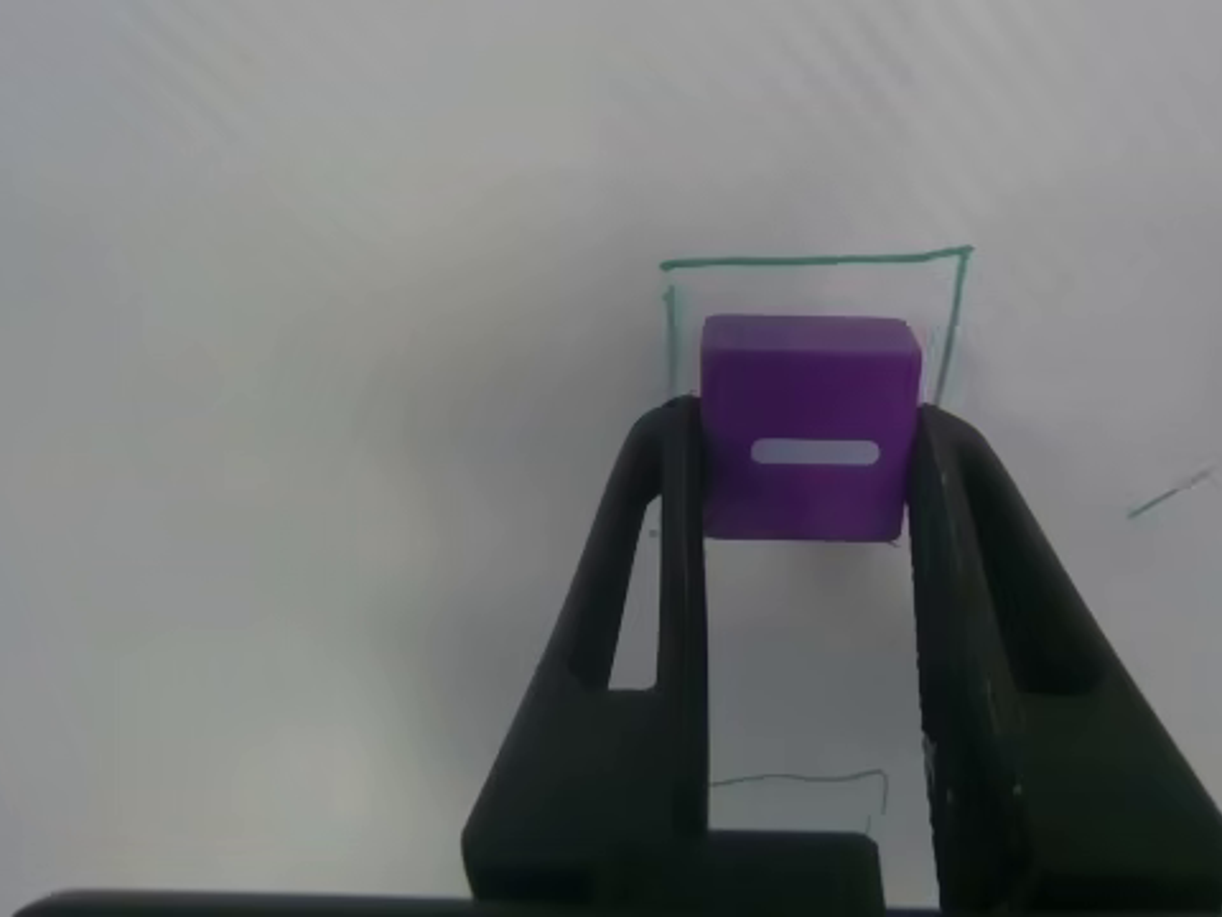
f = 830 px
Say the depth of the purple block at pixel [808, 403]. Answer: 0.111 m
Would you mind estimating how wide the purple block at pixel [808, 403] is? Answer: 0.028 m
